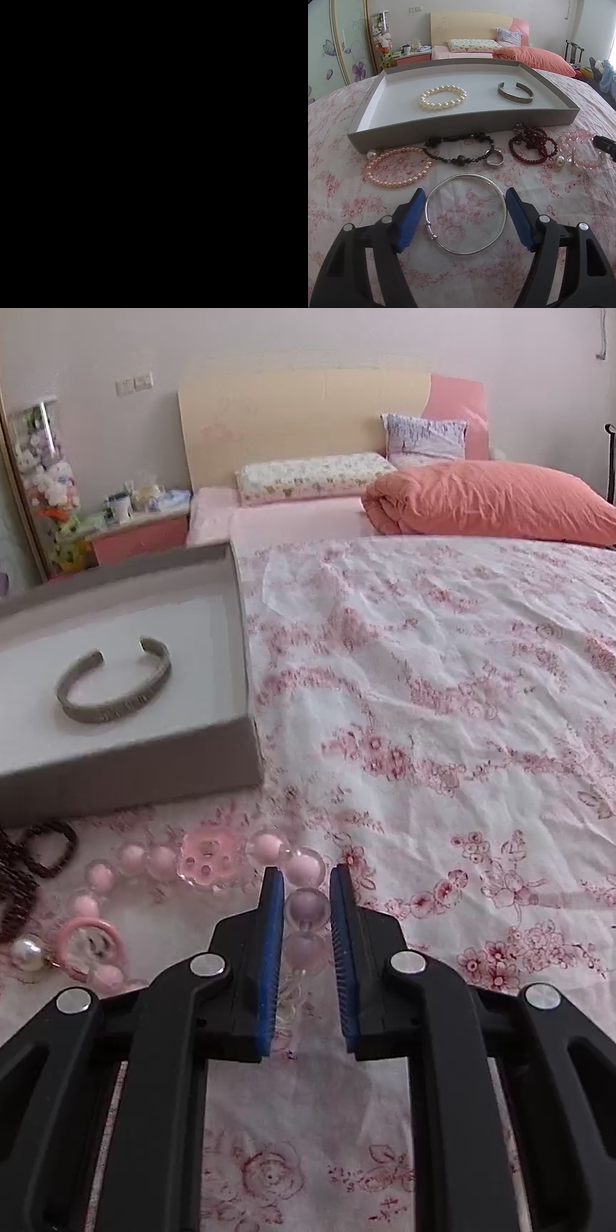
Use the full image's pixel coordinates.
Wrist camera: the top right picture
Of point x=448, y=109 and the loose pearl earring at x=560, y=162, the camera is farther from point x=448, y=109.
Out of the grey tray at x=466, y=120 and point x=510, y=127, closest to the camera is the grey tray at x=466, y=120.
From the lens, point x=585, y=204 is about 11.4 cm away.
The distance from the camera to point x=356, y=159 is 14.6 cm.
